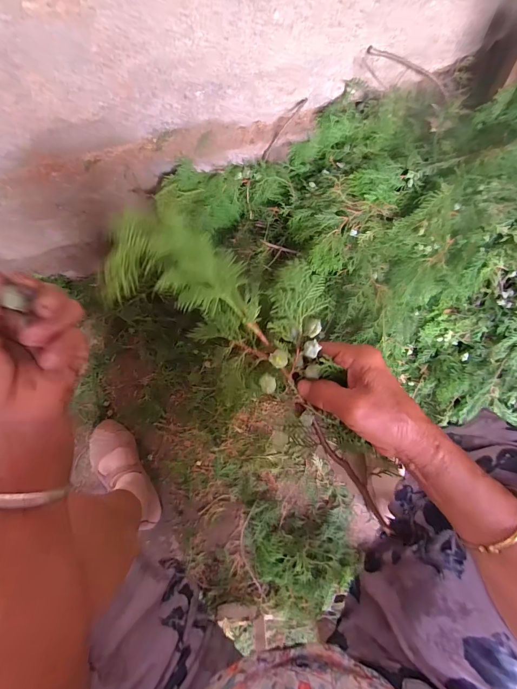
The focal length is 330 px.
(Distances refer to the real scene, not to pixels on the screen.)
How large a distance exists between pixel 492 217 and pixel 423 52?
31.8 centimetres

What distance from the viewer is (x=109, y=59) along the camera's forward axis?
49.0 cm

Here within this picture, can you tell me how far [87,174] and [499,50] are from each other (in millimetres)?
804

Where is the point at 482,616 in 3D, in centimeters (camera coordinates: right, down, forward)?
(19.5, 23.7, 28.6)

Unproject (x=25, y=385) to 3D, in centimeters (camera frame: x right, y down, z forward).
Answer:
(-15.9, 2.8, 22.3)

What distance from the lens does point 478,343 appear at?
643 mm

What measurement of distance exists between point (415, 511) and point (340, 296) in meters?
0.402

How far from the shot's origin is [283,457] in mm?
700

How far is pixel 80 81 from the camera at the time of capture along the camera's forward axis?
512mm

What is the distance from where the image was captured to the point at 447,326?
630 mm

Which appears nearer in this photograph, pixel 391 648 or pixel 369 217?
pixel 391 648

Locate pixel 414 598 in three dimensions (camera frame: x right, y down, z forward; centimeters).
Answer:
(16.3, 26.6, 34.3)

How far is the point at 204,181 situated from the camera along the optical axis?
646 mm

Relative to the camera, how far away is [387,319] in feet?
2.061

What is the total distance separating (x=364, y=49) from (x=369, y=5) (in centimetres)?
5.9

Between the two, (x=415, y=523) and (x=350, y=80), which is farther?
(x=350, y=80)

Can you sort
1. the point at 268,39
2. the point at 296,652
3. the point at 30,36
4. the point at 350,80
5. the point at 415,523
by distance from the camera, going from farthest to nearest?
1. the point at 350,80
2. the point at 268,39
3. the point at 30,36
4. the point at 415,523
5. the point at 296,652

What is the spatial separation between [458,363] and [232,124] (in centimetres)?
63.9

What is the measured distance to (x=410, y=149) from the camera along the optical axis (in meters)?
0.600

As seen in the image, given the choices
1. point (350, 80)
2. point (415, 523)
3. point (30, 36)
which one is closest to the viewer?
point (415, 523)

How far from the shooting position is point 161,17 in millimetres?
458

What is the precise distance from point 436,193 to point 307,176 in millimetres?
244

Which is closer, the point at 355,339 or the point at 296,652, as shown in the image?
the point at 296,652
